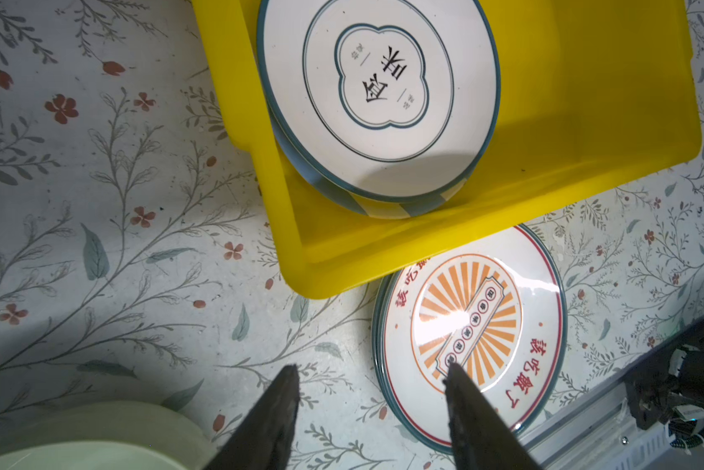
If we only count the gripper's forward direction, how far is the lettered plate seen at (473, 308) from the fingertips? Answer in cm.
Around 14.1 cm to go.
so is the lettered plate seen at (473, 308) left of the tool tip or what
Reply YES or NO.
NO.
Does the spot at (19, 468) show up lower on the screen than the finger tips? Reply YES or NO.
YES.
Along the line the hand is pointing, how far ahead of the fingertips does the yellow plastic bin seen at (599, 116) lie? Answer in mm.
Around 254 mm to go.
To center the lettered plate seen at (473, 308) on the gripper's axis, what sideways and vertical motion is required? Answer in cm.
In the end effector's frame, pointing the fingers straight at the lettered plate seen at (473, 308) calls for a shift of 10.2 cm to the right and 10.4 cm down.
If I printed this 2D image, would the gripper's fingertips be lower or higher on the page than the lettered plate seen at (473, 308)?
In the 2D image, the gripper's fingertips appear lower than the lettered plate seen at (473, 308).
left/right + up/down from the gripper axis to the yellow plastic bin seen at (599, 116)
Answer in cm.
Go 25.3 cm to the right and 4.3 cm up.
